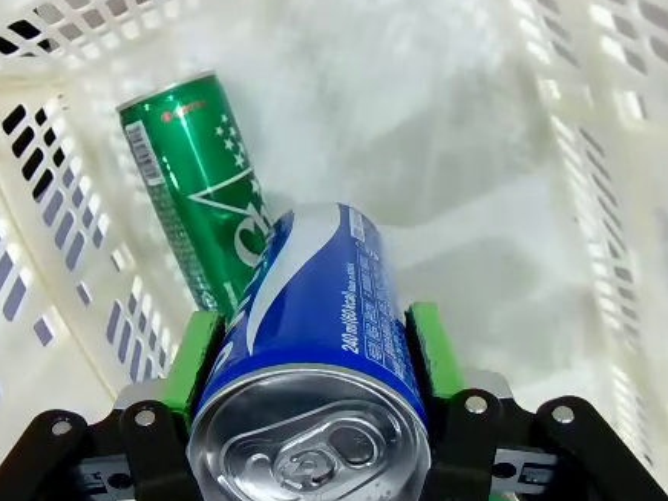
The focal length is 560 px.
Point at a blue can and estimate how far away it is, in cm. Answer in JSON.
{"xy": [314, 377], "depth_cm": 10.1}
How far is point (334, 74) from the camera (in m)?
0.276
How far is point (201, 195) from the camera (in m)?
0.243
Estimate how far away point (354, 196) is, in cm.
29.1
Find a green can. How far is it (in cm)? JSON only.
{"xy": [196, 184], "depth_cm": 24.2}
